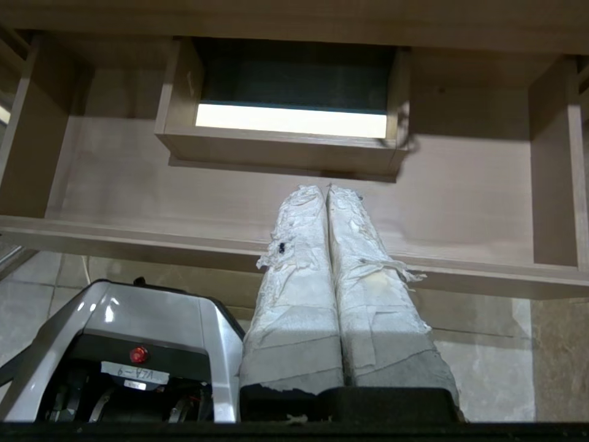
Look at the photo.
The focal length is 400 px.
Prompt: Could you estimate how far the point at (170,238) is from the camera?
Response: Roughly 53.1 centimeters from the viewpoint.

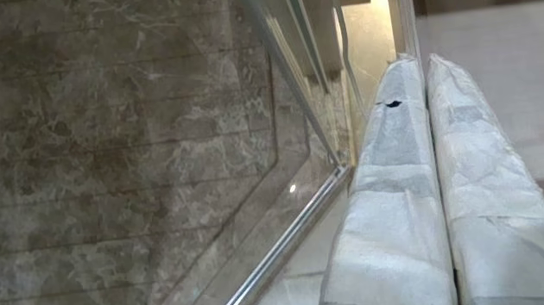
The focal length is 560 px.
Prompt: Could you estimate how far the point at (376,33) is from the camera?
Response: Roughly 100.4 centimeters from the viewpoint.

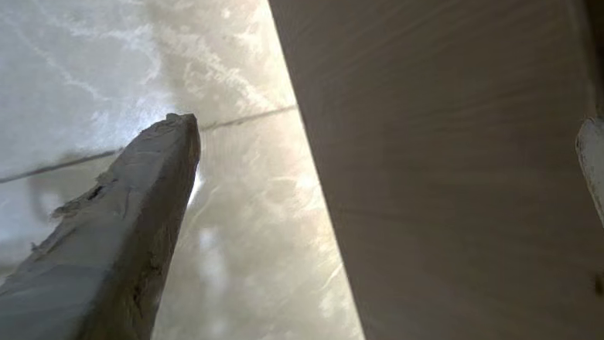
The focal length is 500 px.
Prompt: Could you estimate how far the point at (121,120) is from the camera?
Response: Roughly 50.5 centimeters from the viewpoint.

